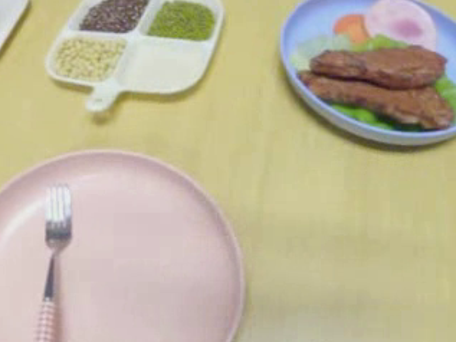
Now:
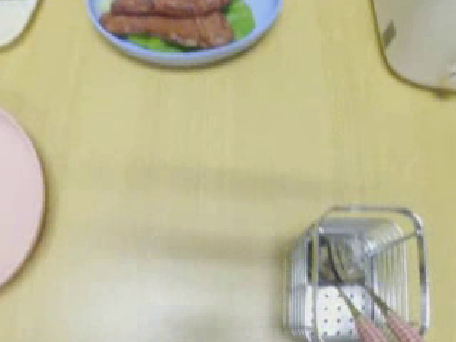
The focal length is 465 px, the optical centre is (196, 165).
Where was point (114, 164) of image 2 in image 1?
[319, 254]
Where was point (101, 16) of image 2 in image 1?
[299, 74]
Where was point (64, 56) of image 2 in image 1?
[249, 115]
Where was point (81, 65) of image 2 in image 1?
[271, 128]
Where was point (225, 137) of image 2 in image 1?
[441, 230]
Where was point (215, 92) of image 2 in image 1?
[426, 177]
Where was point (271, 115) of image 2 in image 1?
out of view
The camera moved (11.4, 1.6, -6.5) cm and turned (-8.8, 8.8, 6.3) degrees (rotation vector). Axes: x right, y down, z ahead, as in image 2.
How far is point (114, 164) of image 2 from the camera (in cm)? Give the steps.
In image 1: (319, 254)
Lens distortion: too large to triangulate
Estimated depth ~ 40.2 cm
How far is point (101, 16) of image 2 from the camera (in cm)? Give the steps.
In image 1: (299, 74)
Lens distortion: too large to triangulate
Estimated depth ~ 44.1 cm
